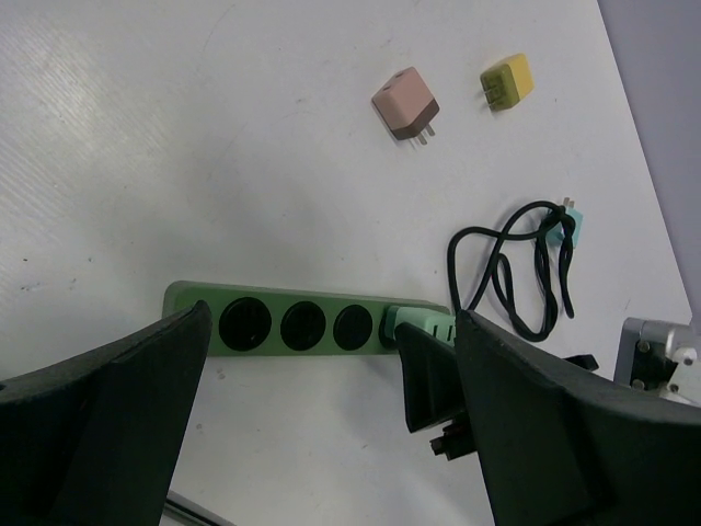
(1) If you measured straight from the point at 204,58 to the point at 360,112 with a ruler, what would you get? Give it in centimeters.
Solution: That's roughly 12.9 centimeters.
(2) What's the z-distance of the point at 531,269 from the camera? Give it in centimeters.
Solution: Approximately 51.4 centimeters.
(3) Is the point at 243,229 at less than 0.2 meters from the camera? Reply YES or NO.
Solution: NO
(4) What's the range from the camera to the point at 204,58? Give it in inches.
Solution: That's 11.2 inches.
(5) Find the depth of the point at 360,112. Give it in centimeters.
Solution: 35.6 centimeters or so.
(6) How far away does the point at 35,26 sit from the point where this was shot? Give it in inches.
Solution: Maybe 9.2 inches.
